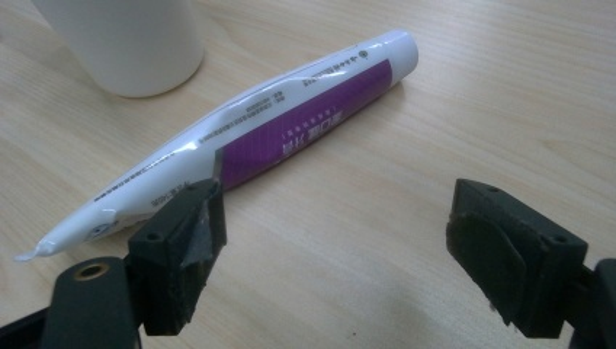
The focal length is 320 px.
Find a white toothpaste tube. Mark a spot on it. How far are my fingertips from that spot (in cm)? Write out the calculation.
Where the fingertips would meet: pixel (332, 192), depth ≈ 11.2 cm
White toothpaste tube: pixel (268, 122), depth ≈ 14.6 cm
Ahead = object depth − fingertip depth = 14.6 − 11.2 = 3.4 cm
Right of the fingertips ≈ -2.7 cm
Down from the fingertips ≈ -3.0 cm
Straight-line distance = √(ahead² + right² + down²) = √(3.4² + (-2.7)² + (-3.0)²) = 5.3 cm
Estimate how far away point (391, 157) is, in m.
0.163
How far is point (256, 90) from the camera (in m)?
0.146
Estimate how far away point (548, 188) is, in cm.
15.1
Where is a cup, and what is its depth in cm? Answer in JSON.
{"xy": [131, 38], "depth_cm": 16.1}
